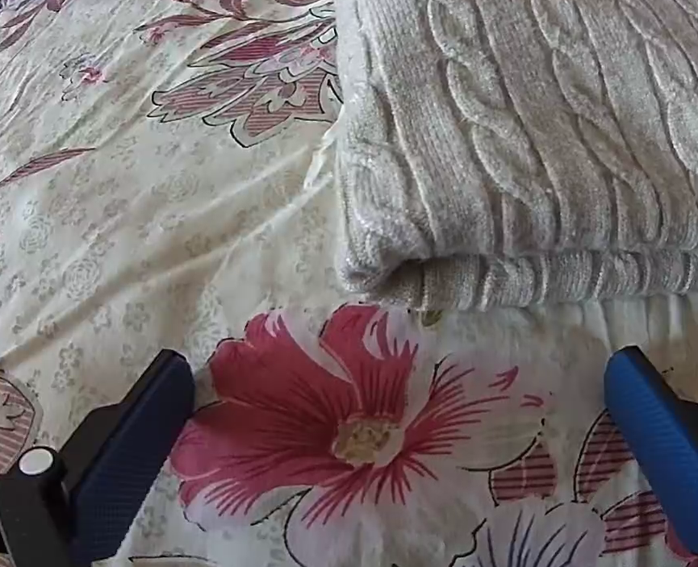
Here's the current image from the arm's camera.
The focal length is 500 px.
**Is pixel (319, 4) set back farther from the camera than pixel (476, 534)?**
yep

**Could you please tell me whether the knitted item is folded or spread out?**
The knitted item is folded.

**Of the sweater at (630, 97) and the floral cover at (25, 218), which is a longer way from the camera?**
The floral cover, I'd say.

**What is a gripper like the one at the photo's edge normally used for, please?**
Grasping and holding objects

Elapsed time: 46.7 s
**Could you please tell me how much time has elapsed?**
46.7 seconds

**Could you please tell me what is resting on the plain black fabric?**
The fabric isn't plain black; it is a cream floral print, and a cable-knit item is resting on it.

